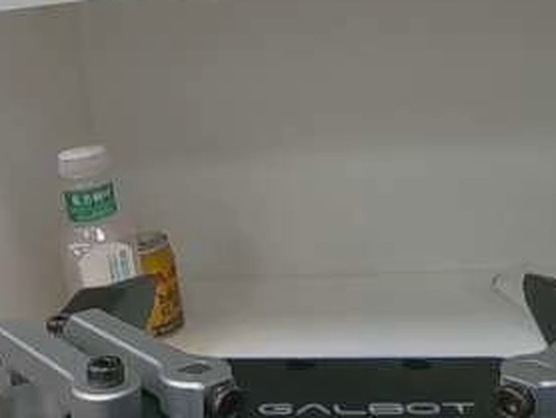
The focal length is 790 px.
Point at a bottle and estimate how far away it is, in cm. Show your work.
Location: (101, 243)
Endpoints: (64, 222), (121, 213)
Size in pixels = sqrt((121 - 64)^2 + (222 - 213)^2) = 58 px
True size ≈ 4.7 cm
Depth = focal length * true size / size in pixels = 790 * 4.7 / 58 = 64.0 cm
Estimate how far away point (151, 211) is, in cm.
87.7
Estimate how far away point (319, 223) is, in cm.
83.6
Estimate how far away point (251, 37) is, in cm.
81.2
